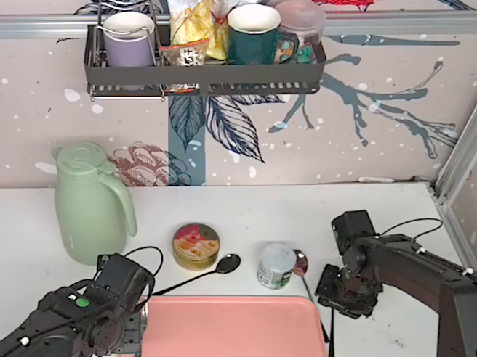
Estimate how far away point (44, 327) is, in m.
0.57
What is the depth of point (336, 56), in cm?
104.7
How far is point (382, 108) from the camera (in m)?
1.16
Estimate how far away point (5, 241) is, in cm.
114.7
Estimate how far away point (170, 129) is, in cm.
117.9
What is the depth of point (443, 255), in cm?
112.5
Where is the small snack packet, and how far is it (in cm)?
(194, 53), 85.9 cm
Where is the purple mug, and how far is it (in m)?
(128, 35), 0.805 m
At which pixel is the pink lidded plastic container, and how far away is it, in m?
(307, 19), 0.861 m
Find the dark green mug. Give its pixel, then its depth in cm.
(256, 33), 81.7 cm
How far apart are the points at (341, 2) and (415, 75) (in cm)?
24.6
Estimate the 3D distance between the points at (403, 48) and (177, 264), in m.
0.62
